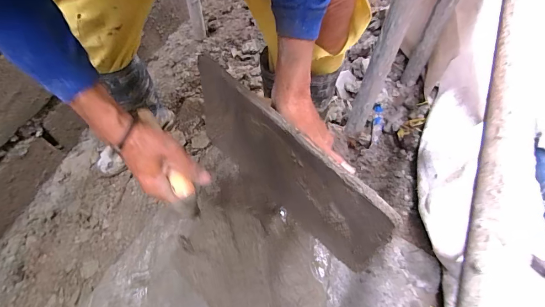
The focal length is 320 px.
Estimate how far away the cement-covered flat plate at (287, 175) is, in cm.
40.2
